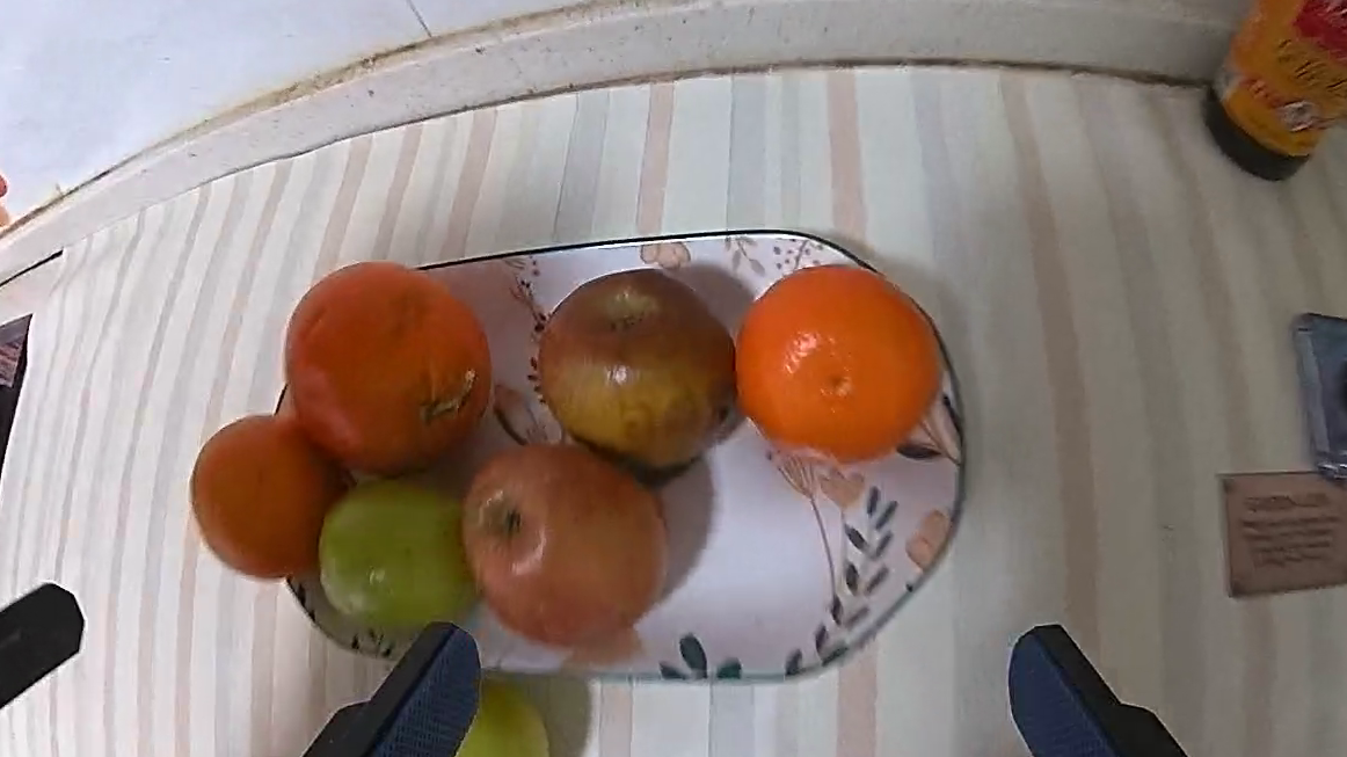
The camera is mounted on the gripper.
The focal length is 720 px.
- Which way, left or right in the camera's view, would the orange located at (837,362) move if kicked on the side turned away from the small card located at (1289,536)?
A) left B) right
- B
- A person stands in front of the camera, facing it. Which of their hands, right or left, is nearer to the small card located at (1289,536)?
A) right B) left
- B
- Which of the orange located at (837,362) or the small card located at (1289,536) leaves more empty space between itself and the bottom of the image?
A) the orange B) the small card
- A
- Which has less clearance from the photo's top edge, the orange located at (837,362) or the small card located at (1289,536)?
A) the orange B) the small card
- A
